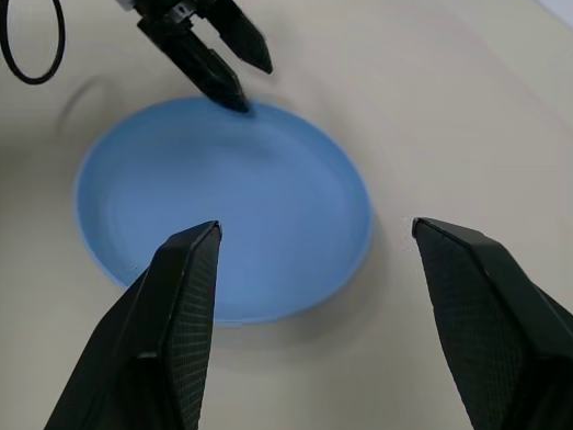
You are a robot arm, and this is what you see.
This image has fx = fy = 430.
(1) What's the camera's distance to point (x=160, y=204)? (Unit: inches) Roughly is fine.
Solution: approx. 11 in
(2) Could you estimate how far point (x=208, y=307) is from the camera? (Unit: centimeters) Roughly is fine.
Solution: approx. 9 cm
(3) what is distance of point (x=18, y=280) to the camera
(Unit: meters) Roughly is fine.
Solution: approx. 0.24 m
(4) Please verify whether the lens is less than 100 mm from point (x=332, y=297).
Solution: nope
